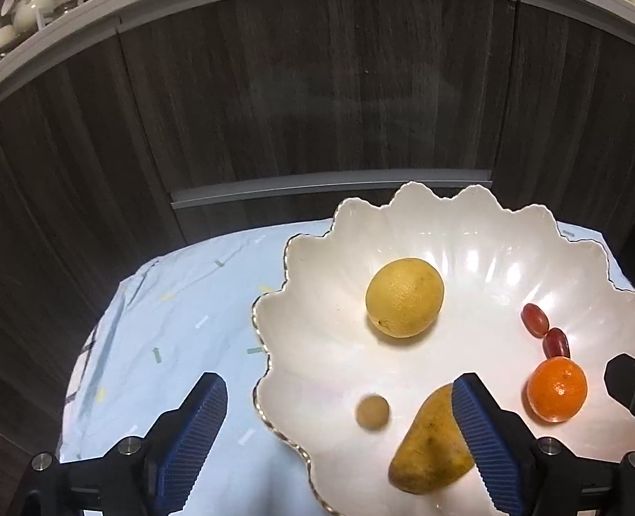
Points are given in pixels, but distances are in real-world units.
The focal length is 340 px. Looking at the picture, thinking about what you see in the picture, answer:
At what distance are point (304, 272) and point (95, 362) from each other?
0.663 feet

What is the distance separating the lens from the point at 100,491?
0.051m

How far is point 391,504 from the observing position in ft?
0.451

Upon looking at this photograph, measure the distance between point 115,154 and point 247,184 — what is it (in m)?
0.252

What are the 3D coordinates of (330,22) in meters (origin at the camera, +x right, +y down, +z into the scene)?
(0.011, -0.324, 0.389)

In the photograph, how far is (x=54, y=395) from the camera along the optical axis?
0.585 metres

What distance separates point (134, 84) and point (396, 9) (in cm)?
40.0

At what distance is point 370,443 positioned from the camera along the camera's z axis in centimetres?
19.0

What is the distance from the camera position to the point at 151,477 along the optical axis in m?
0.060

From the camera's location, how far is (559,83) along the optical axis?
0.404 meters

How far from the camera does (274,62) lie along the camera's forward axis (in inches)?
16.93

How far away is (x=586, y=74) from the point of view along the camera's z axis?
38.1cm

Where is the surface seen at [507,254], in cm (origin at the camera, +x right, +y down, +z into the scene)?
(16.8, -0.6, 27.0)

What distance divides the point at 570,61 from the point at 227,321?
62.2 centimetres

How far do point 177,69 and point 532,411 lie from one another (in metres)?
0.583

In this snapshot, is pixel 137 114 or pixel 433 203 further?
pixel 137 114

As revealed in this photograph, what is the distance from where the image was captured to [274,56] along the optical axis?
1.393 feet

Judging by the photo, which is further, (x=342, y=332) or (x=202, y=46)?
(x=202, y=46)

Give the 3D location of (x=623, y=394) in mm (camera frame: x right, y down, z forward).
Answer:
(117, 50, 84)

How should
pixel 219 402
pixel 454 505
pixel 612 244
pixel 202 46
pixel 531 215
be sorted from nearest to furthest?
pixel 219 402 < pixel 454 505 < pixel 531 215 < pixel 202 46 < pixel 612 244

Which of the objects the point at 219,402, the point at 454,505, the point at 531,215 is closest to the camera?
the point at 219,402

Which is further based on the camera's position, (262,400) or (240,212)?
(240,212)

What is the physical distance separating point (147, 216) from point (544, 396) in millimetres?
668
